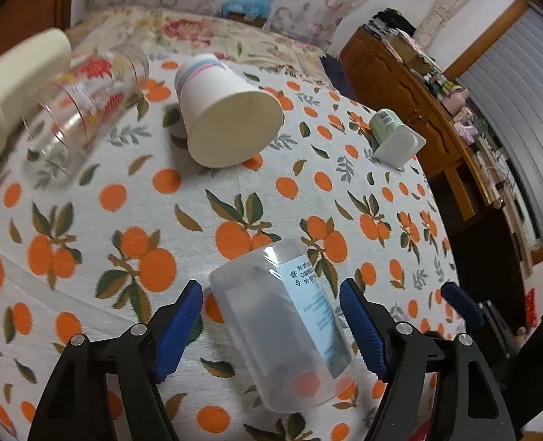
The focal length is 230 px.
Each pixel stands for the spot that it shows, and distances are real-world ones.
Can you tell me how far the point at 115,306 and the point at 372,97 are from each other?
6.130 ft

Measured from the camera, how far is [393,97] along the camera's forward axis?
1.275 m

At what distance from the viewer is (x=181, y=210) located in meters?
0.149

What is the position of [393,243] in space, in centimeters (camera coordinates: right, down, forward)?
(13.1, 2.4, 22.4)

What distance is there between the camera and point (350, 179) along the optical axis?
0.773 feet

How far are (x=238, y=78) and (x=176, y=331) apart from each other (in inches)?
5.89

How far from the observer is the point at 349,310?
9.9 centimetres

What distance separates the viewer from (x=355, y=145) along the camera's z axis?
0.881 ft

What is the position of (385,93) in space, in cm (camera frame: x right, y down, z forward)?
(81.7, -91.4, 133.1)

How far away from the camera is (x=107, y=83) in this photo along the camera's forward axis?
0.112 meters

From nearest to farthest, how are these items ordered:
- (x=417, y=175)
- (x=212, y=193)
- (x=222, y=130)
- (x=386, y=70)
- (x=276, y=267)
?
(x=276, y=267) → (x=222, y=130) → (x=212, y=193) → (x=417, y=175) → (x=386, y=70)

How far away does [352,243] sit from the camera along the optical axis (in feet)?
0.652

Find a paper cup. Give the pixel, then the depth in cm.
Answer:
(223, 114), 12.8 cm

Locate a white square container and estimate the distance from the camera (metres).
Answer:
(396,140), 0.253 metres

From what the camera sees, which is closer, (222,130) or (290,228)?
(222,130)

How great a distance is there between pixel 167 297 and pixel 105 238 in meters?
0.056

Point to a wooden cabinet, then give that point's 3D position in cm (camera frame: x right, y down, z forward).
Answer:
[423,91], at (95.5, -81.5, 105.8)

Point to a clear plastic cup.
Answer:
(287, 328)

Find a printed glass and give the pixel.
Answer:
(84, 103)

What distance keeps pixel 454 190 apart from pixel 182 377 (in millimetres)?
1338

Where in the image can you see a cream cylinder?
(13, 91)

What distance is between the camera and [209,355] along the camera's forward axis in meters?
0.119

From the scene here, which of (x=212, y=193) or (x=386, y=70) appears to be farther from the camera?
(x=386, y=70)
